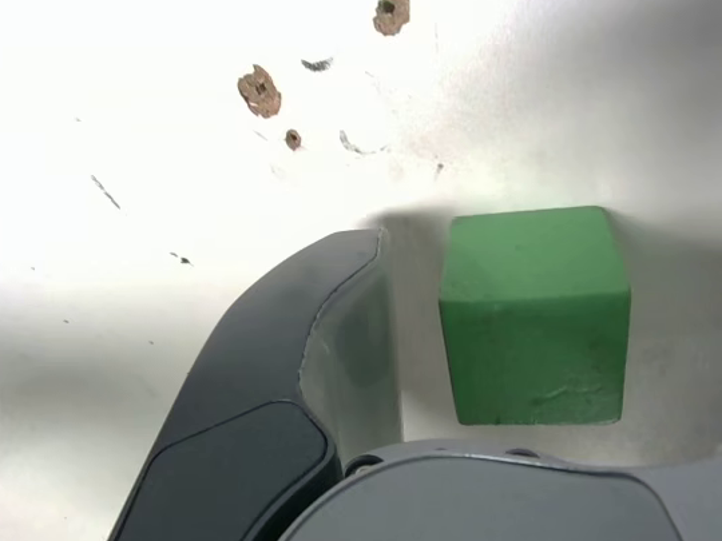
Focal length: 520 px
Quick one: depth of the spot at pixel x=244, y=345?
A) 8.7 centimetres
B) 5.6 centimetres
A)
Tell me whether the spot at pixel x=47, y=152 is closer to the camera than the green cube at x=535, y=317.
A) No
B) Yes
A)
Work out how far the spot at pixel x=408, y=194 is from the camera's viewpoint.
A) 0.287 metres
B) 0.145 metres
B)
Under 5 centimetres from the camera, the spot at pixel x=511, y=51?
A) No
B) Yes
A)
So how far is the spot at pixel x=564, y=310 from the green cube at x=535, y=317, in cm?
0.6 centimetres.
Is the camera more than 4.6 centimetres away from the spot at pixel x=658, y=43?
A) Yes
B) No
A)
